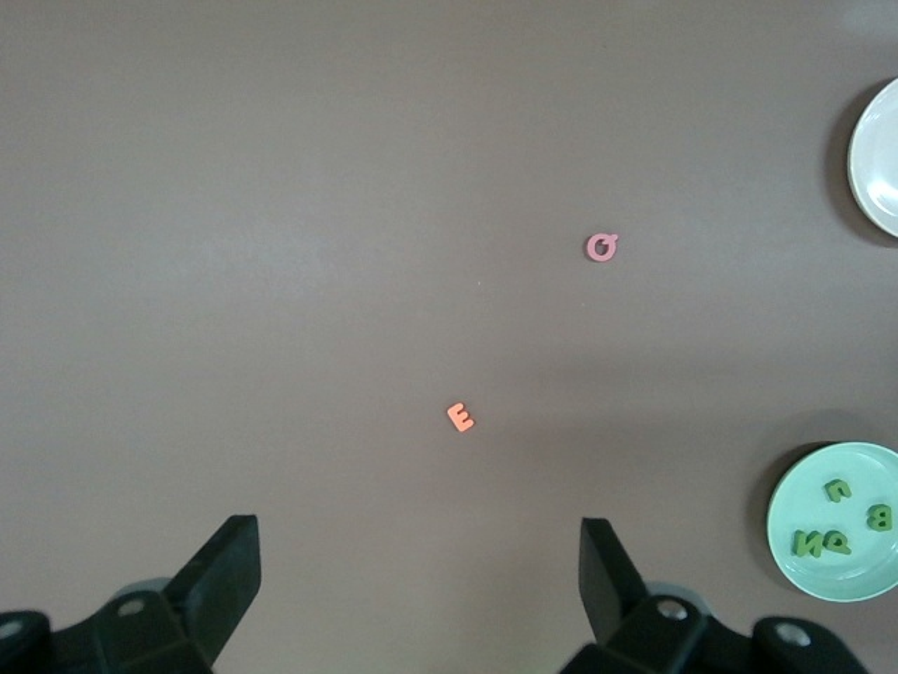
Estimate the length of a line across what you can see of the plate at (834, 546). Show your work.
Real size ≈ 19.1 cm
Edges: (832, 445), (832, 600)
Size in pixels = 600 − 445 = 155 px
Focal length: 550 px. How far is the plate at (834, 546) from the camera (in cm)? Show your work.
Depth = focal length × real size ÷ size in pixels = 550 × 19.1 ÷ 155 = 67.8 cm
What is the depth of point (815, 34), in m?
0.63
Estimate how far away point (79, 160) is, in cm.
63.0
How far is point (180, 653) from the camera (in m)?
0.09
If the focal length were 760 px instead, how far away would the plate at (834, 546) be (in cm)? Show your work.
Depth = focal length × real size ÷ size in pixels = 760 × 19.1 ÷ 155 = 93.7 cm
